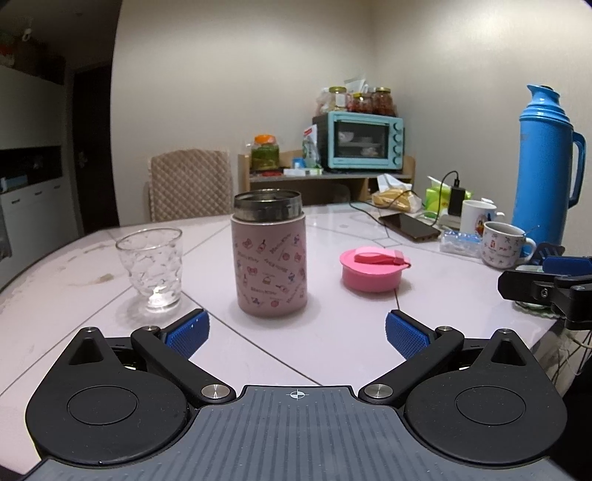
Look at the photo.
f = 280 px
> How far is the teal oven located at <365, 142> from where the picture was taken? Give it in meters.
approximately 1.355 m
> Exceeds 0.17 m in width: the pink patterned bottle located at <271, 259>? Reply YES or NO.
NO
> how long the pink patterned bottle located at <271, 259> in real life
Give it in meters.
approximately 0.149 m
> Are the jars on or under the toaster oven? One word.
On
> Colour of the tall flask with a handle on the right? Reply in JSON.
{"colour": "blue"}
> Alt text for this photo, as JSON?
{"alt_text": "A robot gripper facing a table with a clear glass, a patterned container, a lidded bowl, mugs and a tall flask"}
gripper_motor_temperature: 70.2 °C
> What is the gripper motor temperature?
The gripper motor temperature is 70.2 °C.
